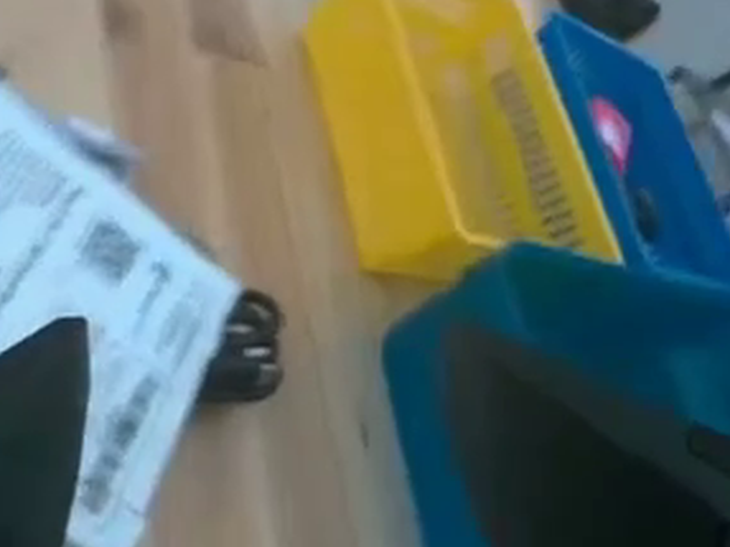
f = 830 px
Given point (454, 26) and the table at (260, 431), the farther one from the lens is point (454, 26).
Point (484, 113) sits 42.7 centimetres from the camera.
From the viewpoint of this photo, point (220, 418) is 26.7 centimetres away.
Comparing how far point (169, 387) and point (652, 344) are from the camera, the nearer is point (169, 387).
Point (293, 421) is at a depth of 29.0 centimetres.
The straight-line distance between point (220, 418) and point (169, 387) is 6.2 centimetres.
The z-distance from the camera to point (115, 52) is 29.6 centimetres.
